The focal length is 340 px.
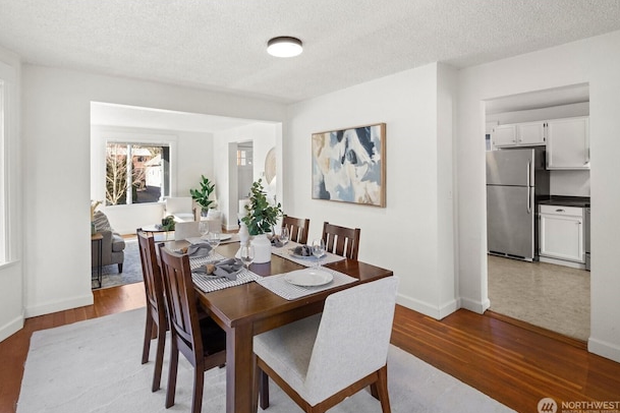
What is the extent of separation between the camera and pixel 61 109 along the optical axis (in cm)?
324

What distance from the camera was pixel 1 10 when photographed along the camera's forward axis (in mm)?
2110

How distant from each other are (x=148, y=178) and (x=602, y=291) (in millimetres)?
7898

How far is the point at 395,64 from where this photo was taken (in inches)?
126

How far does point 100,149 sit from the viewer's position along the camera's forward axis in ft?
22.6

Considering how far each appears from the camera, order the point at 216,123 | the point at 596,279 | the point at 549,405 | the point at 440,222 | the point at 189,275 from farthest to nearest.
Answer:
the point at 216,123, the point at 440,222, the point at 596,279, the point at 549,405, the point at 189,275

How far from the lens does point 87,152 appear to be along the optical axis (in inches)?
133

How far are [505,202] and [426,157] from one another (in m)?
2.77

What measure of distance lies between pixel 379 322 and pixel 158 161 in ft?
24.5

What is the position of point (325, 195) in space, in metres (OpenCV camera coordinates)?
(0.20, -0.14, 4.36)

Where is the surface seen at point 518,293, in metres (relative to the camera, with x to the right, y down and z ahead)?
(2.34, 0.98, 3.82)

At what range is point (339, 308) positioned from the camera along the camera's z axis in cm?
136

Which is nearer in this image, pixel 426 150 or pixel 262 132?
pixel 426 150

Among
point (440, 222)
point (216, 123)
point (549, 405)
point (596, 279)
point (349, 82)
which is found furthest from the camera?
point (216, 123)

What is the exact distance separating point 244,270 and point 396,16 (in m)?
1.94

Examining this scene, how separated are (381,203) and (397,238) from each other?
404mm

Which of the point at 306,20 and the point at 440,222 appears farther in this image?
the point at 440,222

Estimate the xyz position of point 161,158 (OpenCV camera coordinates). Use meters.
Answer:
(-3.46, -1.13, 7.80)

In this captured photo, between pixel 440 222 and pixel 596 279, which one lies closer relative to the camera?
pixel 596 279

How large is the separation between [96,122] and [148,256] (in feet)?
18.9

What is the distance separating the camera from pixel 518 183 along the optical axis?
16.6ft

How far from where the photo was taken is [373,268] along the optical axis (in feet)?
7.48

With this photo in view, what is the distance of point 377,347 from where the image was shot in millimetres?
1612
